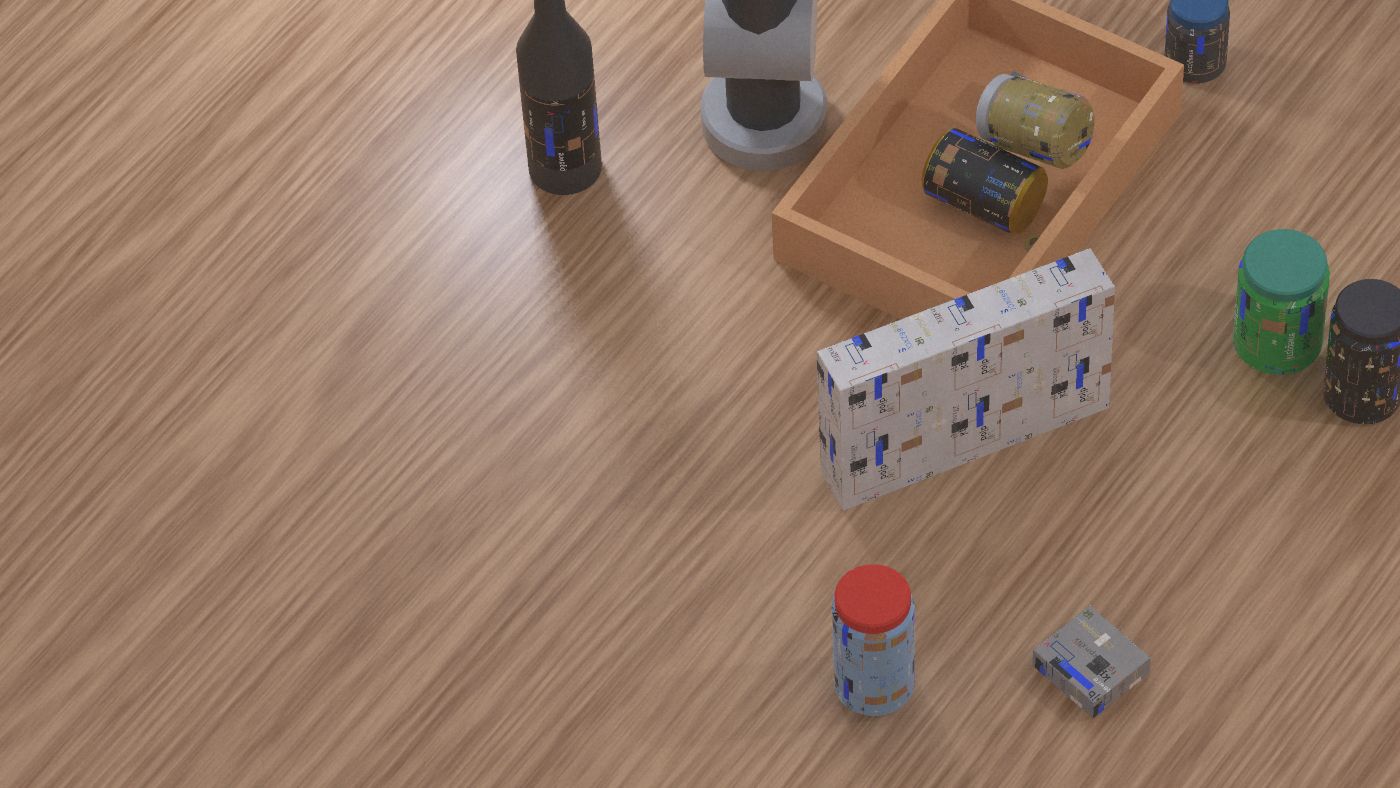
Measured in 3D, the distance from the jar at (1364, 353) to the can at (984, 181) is 0.45 meters.
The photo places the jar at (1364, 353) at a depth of 4.66 meters.
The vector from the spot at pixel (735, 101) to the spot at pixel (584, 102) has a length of 0.17 meters.
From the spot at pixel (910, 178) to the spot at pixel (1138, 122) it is 0.24 meters.
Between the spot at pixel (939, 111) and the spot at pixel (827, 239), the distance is 0.26 meters.
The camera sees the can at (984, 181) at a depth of 4.87 meters.
